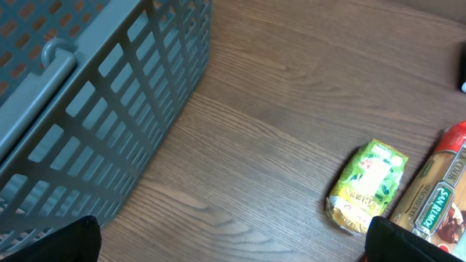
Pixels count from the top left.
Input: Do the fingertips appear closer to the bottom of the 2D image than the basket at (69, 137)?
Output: yes
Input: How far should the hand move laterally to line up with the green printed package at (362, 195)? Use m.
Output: 0.184 to the right
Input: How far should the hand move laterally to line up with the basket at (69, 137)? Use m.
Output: 0.117 to the left
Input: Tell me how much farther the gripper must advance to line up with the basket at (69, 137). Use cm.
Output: 9.8
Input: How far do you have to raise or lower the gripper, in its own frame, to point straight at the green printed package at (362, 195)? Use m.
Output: 0.147 down
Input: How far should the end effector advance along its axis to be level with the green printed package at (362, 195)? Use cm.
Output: 20.9
